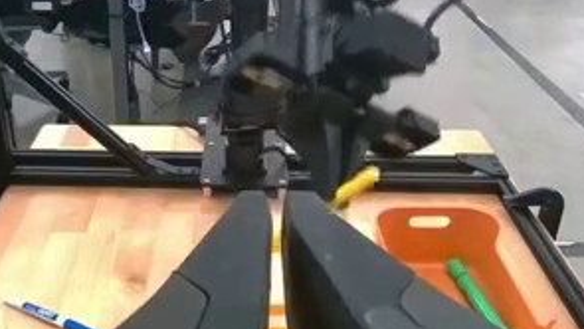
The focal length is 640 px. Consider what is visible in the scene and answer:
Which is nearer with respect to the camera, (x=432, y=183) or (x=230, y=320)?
(x=230, y=320)

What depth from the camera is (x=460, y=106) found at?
2.916 metres

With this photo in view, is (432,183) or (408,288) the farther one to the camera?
(432,183)

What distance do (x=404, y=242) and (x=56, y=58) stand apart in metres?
2.459

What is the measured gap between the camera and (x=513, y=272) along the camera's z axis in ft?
2.468

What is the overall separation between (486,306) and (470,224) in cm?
9.3

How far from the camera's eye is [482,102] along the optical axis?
9.669ft

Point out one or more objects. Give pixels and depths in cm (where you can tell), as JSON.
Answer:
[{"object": "orange bin", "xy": [448, 250], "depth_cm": 77.8}, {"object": "green marker", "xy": [478, 298]}]

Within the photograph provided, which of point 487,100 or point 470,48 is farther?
point 470,48

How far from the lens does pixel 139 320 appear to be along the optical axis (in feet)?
0.206

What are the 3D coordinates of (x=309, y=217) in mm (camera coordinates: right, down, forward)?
(2, 8, 96)

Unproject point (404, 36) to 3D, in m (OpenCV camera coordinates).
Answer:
(0.082, -0.095, 0.485)

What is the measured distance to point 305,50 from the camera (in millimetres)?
498

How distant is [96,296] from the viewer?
28.02 inches

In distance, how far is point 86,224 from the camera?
81.6cm

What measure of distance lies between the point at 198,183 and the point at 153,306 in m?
0.835

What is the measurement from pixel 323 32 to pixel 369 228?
1.231 feet

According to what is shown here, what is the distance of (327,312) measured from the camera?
82mm
